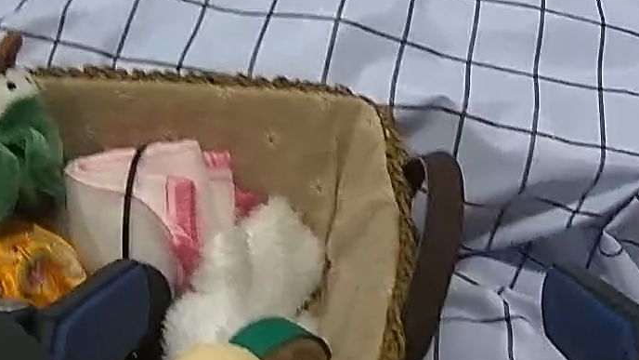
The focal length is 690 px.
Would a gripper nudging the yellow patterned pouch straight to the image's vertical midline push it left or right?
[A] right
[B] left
[A]
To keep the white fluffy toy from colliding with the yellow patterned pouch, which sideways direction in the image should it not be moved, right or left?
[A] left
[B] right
[A]
